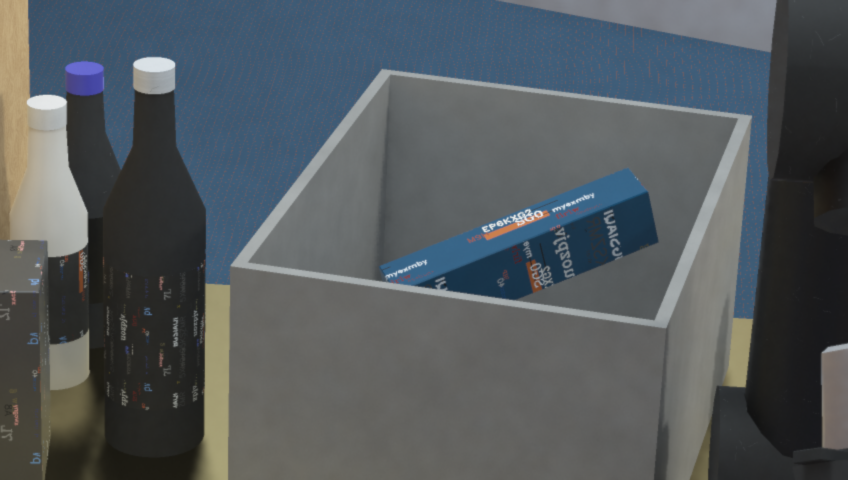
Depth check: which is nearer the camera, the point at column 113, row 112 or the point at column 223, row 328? The point at column 223, row 328
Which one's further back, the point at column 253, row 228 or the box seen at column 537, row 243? The point at column 253, row 228
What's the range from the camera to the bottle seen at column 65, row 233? 2.16 metres
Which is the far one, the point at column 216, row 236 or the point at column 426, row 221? The point at column 216, row 236
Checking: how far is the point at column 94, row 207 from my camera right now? 2.23 metres
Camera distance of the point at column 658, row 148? 2.22 metres
